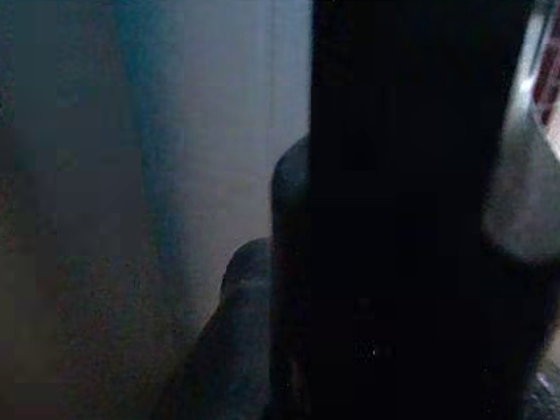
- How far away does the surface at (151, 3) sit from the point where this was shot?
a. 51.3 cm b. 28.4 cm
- a
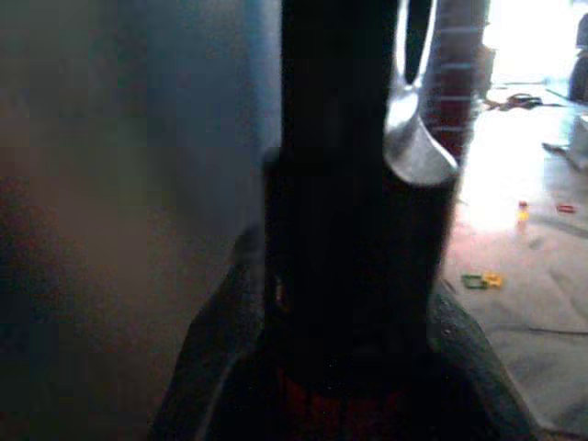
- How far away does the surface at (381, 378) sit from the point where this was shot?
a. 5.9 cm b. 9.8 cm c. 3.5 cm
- a
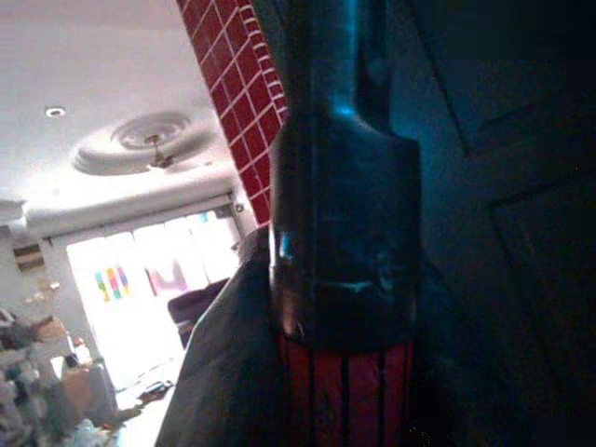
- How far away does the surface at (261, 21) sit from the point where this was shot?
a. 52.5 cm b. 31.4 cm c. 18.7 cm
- a
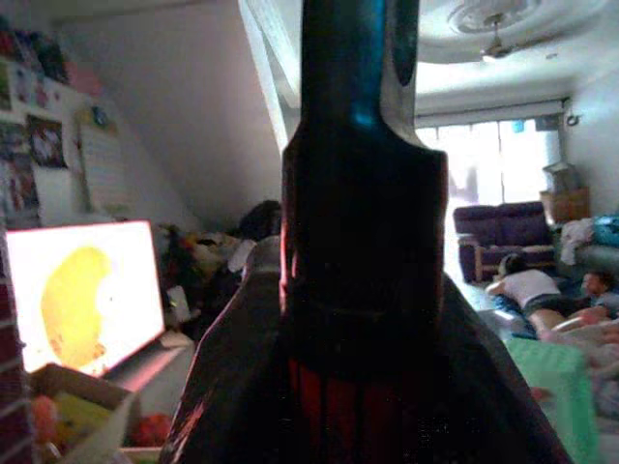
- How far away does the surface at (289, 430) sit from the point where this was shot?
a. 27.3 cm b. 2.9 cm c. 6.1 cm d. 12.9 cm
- c
